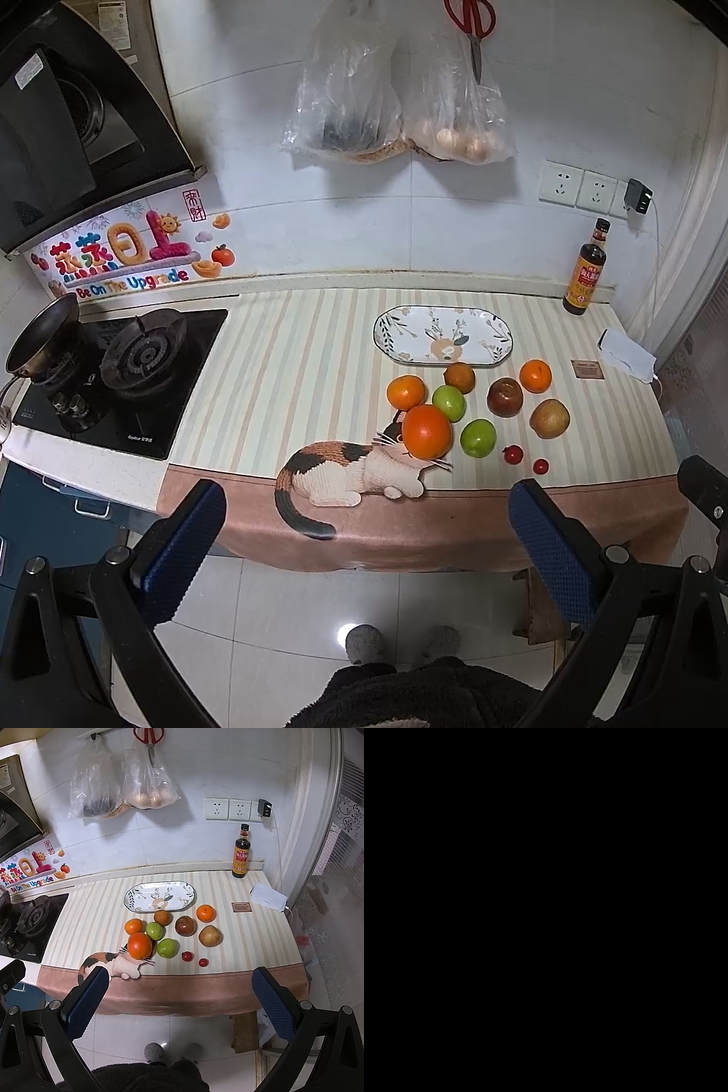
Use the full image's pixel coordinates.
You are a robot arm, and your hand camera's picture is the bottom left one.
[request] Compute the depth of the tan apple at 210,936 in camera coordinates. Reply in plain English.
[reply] Measured from the camera, the tan apple at 210,936 is 51.1 cm away.
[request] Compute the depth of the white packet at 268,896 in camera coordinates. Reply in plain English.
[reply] Measured from the camera, the white packet at 268,896 is 64.2 cm away.
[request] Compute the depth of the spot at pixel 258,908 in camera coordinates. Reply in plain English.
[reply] Measured from the camera, the spot at pixel 258,908 is 63.3 cm away.
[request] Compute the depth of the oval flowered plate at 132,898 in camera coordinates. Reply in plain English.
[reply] Measured from the camera, the oval flowered plate at 132,898 is 69.3 cm away.
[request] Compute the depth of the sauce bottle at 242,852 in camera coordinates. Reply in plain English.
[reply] Measured from the camera, the sauce bottle at 242,852 is 64.8 cm away.
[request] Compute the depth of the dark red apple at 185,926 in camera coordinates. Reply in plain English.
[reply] Measured from the camera, the dark red apple at 185,926 is 54.5 cm away.
